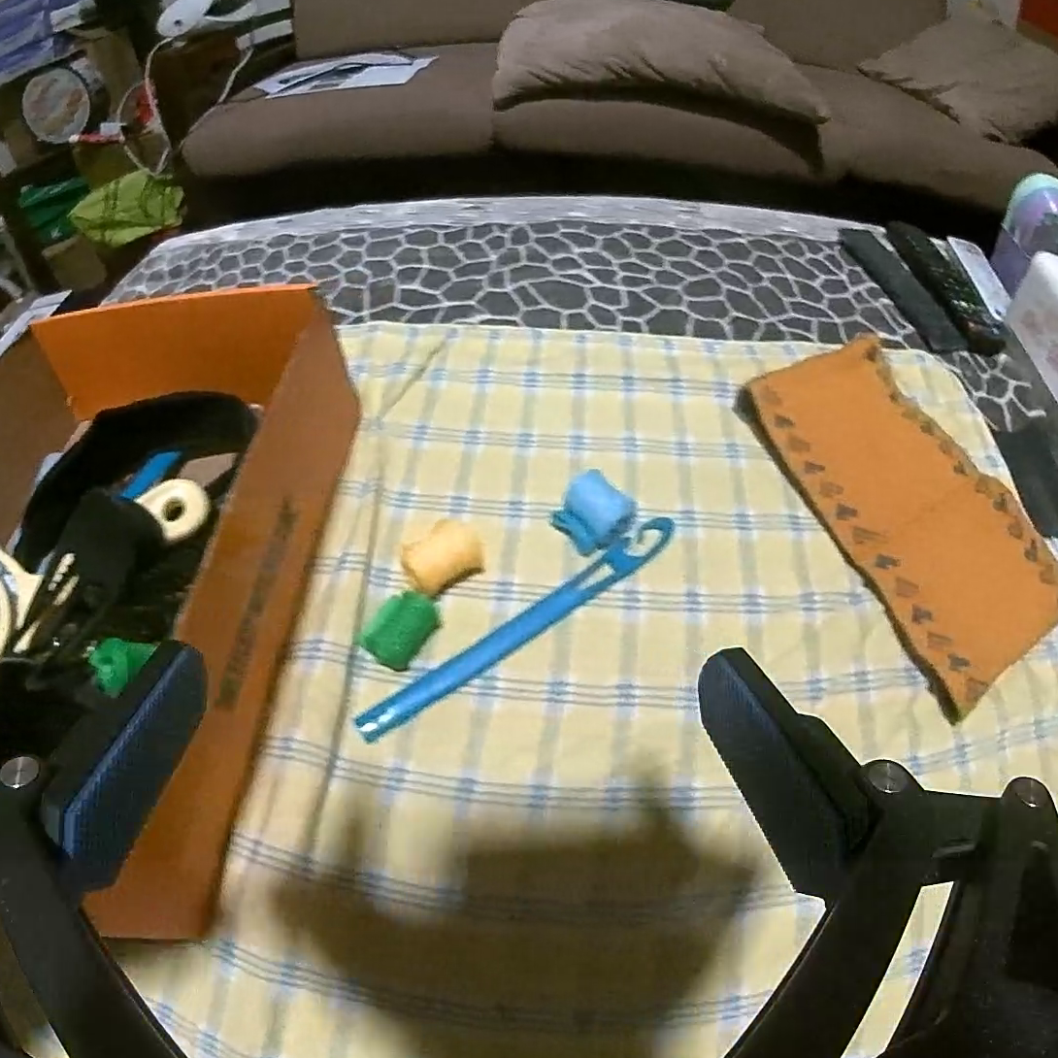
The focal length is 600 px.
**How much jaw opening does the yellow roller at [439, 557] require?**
roughly 0.039 meters

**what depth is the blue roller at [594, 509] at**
roughly 0.269 meters

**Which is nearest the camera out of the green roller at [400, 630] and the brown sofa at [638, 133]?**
the green roller

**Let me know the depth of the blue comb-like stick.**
roughly 0.253 meters

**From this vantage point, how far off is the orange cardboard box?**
roughly 0.238 meters

